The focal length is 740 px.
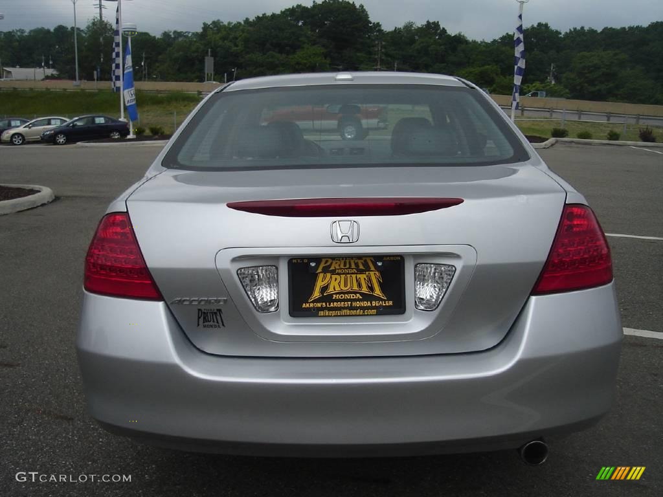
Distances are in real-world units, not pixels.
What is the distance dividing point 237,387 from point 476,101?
6.59 feet

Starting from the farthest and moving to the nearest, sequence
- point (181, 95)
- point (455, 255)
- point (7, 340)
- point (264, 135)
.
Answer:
point (181, 95) > point (7, 340) > point (264, 135) > point (455, 255)

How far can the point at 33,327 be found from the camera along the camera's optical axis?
5043mm

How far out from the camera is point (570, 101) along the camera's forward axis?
70562 millimetres

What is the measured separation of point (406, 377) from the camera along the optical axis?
90.5 inches

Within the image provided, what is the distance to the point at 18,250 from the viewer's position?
24.9ft

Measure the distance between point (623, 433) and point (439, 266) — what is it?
5.49 feet

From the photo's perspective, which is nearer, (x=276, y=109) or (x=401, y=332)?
(x=401, y=332)

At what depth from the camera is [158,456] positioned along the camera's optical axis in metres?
3.20

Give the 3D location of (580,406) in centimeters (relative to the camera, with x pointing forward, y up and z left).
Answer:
(245, -52, -82)

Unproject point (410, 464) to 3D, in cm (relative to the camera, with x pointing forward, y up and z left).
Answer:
(311, -90, -33)

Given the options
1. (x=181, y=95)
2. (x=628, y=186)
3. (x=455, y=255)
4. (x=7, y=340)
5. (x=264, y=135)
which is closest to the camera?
(x=455, y=255)

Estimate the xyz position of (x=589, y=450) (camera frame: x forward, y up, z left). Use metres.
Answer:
(3.26, -0.88, -1.13)

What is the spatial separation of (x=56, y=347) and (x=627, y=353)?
3.50m

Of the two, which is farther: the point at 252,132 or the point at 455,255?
the point at 252,132

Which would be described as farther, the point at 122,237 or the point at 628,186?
the point at 628,186

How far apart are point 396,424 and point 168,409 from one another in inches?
28.6

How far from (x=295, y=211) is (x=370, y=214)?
234 mm

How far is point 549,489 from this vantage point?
2.92 metres

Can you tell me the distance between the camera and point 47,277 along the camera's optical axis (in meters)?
6.45

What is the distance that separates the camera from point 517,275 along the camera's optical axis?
238 centimetres

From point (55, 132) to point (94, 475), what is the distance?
32.3 meters

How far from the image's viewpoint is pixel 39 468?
3.10m
